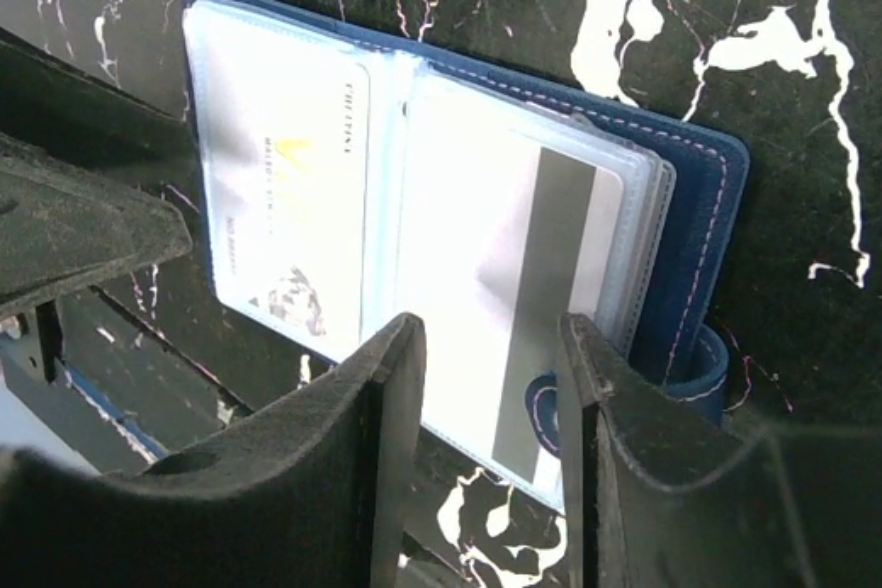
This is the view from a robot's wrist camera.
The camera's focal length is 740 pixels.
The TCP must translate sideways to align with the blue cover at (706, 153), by 0.042 m right.
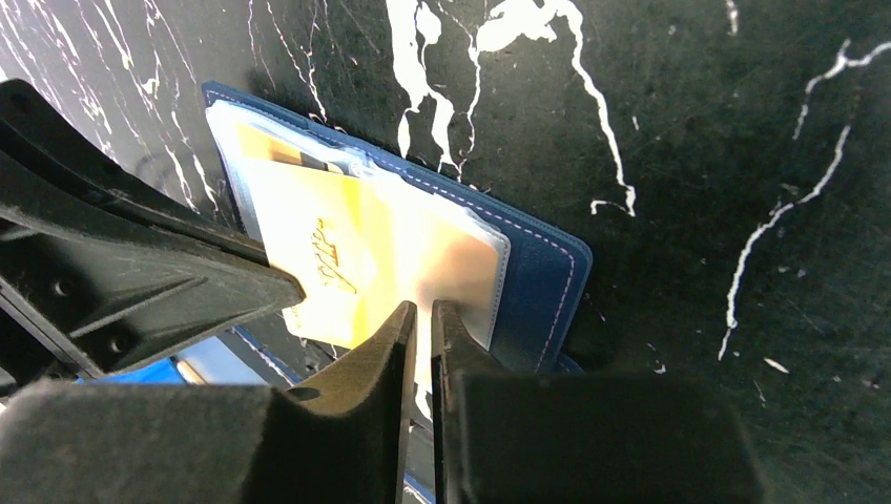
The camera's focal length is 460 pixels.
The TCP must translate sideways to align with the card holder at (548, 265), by 0.034 m right.
